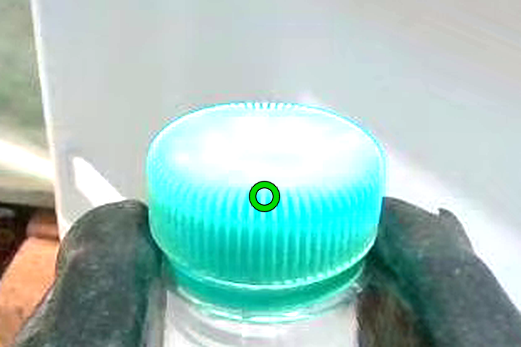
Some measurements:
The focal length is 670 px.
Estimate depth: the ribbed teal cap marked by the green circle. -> 7.3 centimeters.
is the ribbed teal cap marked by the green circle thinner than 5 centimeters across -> Yes.
